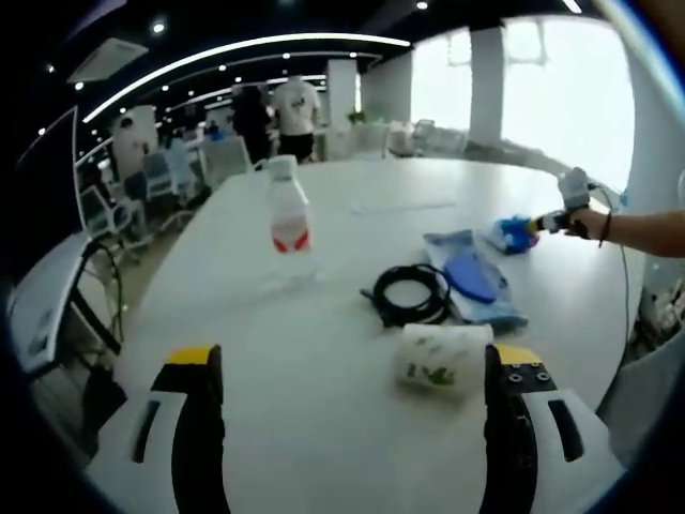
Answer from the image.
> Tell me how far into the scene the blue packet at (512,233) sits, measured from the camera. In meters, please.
approximately 0.381 m
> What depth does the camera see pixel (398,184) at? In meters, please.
approximately 0.700 m
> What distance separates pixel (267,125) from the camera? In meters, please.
approximately 2.162 m
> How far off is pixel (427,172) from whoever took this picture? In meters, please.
approximately 0.848 m
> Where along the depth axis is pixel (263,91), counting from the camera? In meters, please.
approximately 2.067 m
